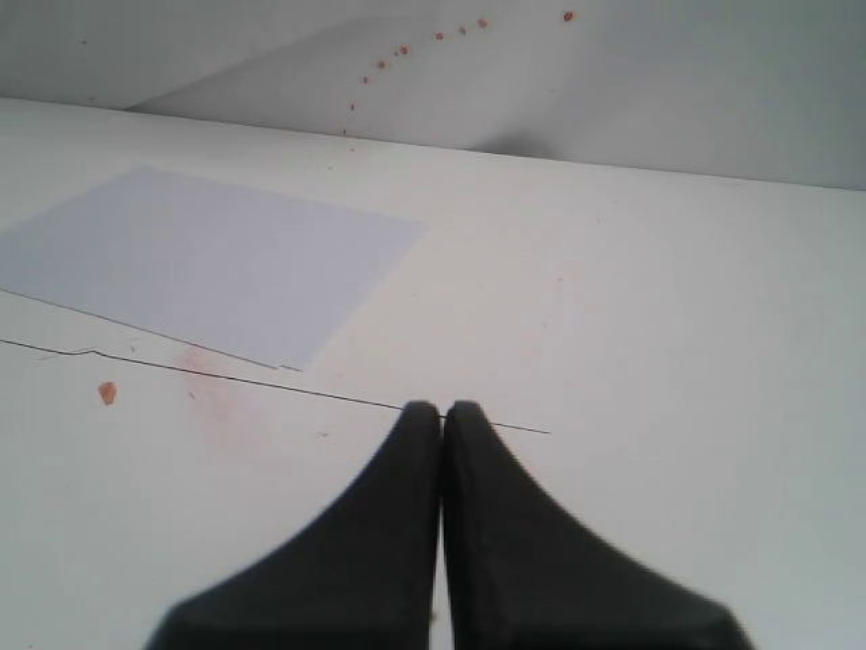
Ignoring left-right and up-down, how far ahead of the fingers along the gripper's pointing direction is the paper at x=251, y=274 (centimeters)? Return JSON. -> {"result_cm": 37.0}
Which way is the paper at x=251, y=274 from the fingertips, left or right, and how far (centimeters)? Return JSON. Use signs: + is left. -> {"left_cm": 13.1}
